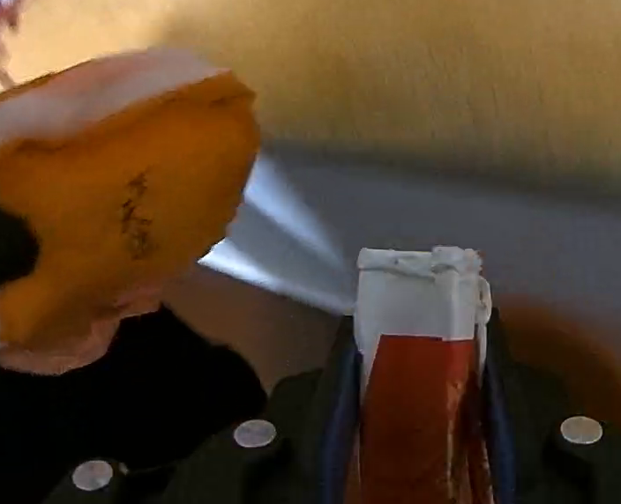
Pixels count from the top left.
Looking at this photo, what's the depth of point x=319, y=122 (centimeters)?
17.9 cm

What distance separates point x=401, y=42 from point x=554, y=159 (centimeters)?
5.7 cm

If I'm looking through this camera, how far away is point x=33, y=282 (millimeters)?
108 mm

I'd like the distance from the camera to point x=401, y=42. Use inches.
5.9 in

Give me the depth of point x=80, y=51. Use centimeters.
28.0 cm

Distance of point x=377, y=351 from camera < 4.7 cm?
No

